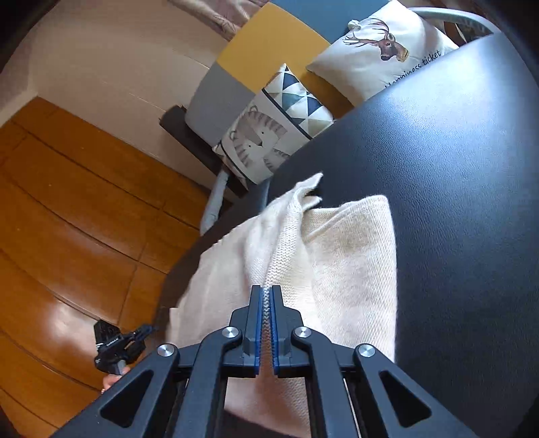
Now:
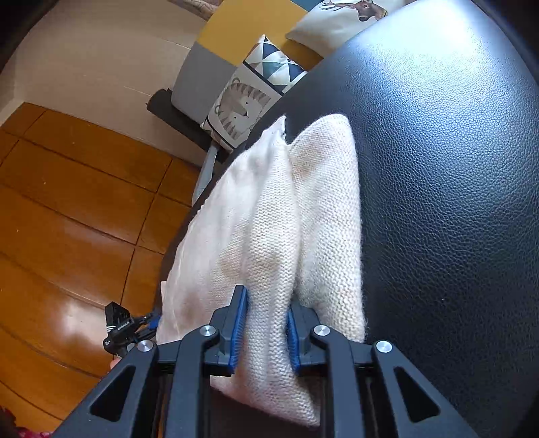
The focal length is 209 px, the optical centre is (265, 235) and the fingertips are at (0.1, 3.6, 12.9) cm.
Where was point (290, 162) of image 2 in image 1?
[331, 232]
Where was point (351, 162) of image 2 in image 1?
[393, 250]
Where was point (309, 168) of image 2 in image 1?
[353, 246]
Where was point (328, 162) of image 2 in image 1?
[374, 248]
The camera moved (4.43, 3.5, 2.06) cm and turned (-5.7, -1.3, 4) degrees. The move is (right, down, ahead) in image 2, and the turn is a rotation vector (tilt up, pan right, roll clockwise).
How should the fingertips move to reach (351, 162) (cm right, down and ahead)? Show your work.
Match in image 1: (393, 250)
Lens distortion: too large to triangulate
Depth ≈ 11.5 cm
Right of the camera ≈ 5.3 cm
Down from the camera ≈ -4.5 cm
Offset = (right, down, depth) − fingertips = (5.3, -4.5, 11.5) − (0.1, 3.6, 12.9) = (5.2, -8.1, -1.4) cm
Between the fingers? no
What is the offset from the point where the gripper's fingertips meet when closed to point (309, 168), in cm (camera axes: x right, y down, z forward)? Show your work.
Match in image 1: (353, 246)
Lens distortion: too large to triangulate
Depth ≈ 13.6 cm
Right of the camera ≈ 3.0 cm
Down from the camera ≈ -4.6 cm
Offset = (right, down, depth) − fingertips = (3.0, -4.6, 13.6) − (0.1, 3.6, 12.9) = (2.9, -8.2, 0.7) cm
Between the fingers? no
